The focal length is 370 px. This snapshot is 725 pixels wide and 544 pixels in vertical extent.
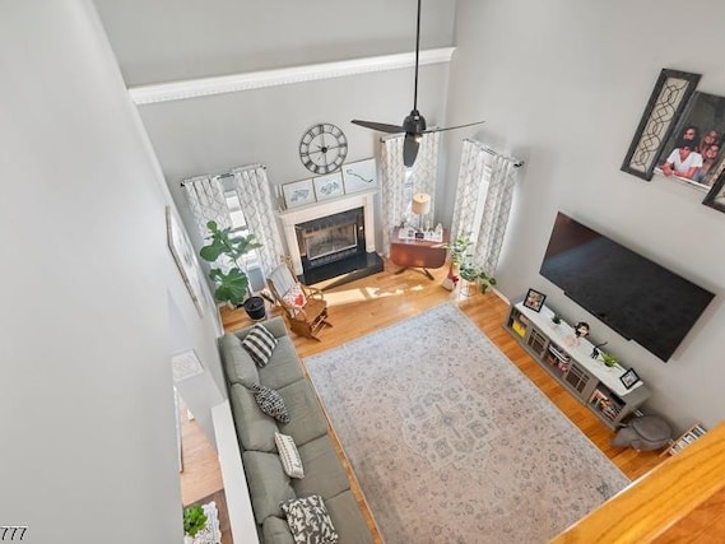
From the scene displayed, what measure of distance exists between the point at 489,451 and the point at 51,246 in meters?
4.30

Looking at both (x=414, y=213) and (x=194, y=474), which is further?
(x=414, y=213)

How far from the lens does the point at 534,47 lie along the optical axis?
4226 mm

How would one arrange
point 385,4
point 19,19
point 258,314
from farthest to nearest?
point 258,314
point 385,4
point 19,19

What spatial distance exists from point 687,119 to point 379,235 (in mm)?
4468

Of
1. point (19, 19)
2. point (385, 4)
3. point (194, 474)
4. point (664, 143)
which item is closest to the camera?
point (19, 19)

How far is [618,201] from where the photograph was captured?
378 centimetres

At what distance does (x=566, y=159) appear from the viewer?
13.8 feet

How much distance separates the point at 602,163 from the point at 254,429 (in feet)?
14.5

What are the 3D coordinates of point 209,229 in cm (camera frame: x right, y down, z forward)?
(-208, -57, 510)

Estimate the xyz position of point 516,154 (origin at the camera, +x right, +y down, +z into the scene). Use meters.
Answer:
(2.02, -1.53, 4.85)

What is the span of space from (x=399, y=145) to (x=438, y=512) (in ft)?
15.8

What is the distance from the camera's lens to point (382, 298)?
20.0 feet

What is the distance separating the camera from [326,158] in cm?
559

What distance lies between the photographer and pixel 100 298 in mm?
1513

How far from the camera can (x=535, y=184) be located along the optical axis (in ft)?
15.4

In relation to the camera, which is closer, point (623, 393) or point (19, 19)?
point (19, 19)

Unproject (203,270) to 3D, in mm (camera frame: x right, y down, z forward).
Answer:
(-2443, -20, 5757)

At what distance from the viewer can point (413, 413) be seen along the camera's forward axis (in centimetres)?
451

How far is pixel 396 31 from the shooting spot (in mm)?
5049

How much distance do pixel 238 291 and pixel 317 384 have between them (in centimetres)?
170

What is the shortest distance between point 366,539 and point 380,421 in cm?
142

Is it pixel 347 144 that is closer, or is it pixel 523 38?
pixel 523 38
